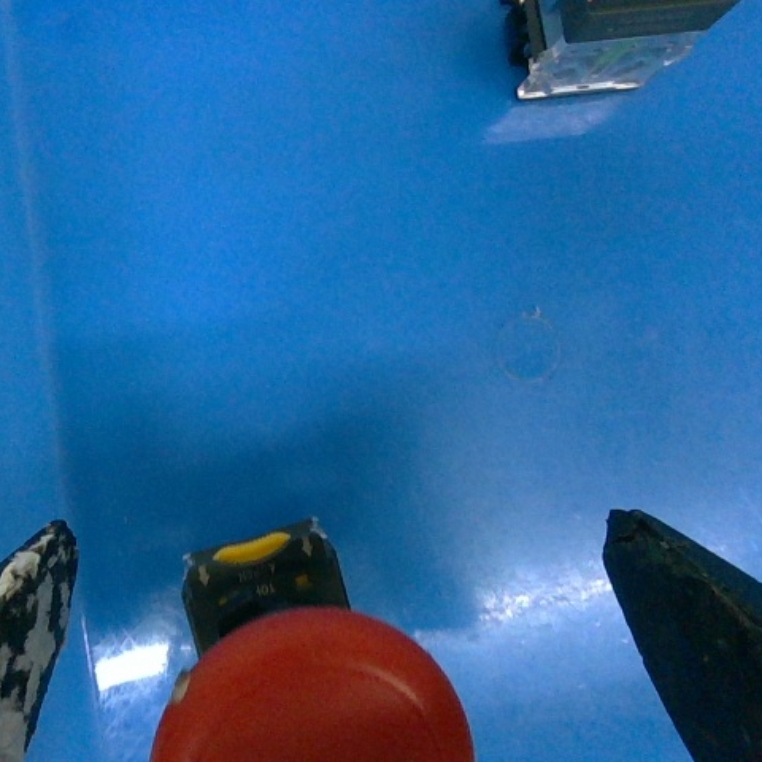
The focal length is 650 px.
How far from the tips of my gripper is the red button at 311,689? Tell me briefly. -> Roughly 32 mm.
